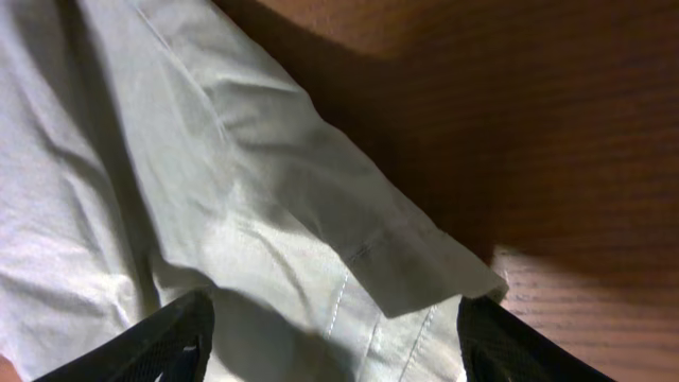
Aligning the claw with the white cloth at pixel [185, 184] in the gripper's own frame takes 69 mm to the left and 9 mm up.
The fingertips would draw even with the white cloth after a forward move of 70 mm.
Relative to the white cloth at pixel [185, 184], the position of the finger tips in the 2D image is lower.
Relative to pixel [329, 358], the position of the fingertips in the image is higher.
